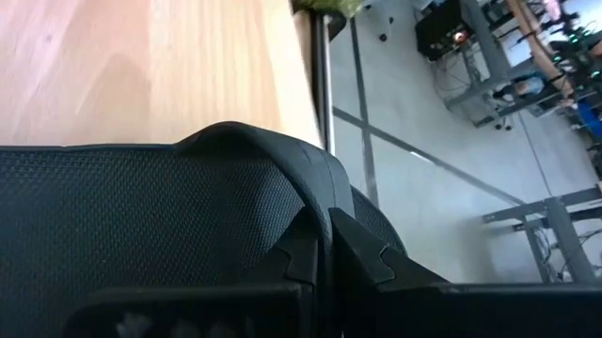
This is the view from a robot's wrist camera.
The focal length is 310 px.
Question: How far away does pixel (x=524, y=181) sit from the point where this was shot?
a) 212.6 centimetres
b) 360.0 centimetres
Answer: b)

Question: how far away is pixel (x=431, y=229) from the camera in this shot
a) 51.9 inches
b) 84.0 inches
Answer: b)

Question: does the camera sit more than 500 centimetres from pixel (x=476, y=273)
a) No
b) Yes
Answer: a)

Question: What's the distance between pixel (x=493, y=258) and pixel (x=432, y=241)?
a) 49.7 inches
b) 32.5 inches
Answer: b)

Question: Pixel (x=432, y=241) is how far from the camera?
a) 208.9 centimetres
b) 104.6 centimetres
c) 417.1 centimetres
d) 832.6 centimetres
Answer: a)

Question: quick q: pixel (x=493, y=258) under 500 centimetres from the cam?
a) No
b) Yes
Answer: b)

